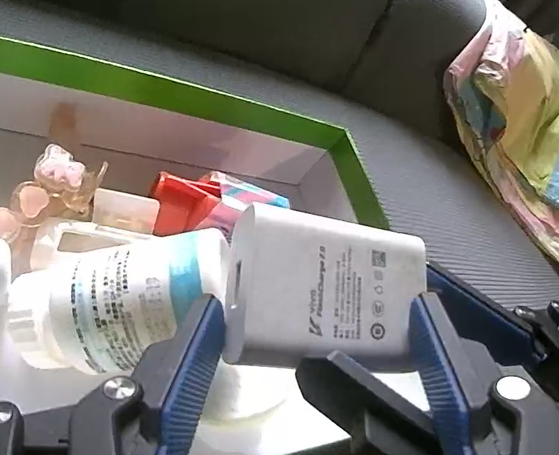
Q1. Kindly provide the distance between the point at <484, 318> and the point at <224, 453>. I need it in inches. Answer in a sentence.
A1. The distance is about 5.7 inches.

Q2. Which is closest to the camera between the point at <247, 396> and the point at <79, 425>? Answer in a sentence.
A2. Pretty sure it's the point at <79, 425>.

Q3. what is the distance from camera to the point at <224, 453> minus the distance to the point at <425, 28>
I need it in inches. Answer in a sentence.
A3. Depth difference is -13.1 inches.

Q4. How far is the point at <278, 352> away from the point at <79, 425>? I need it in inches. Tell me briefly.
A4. Around 2.1 inches.

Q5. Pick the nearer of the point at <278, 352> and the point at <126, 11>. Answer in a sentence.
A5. The point at <278, 352> is closest.

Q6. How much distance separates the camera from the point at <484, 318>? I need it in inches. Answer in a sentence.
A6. The point at <484, 318> sits about 5.5 inches away.

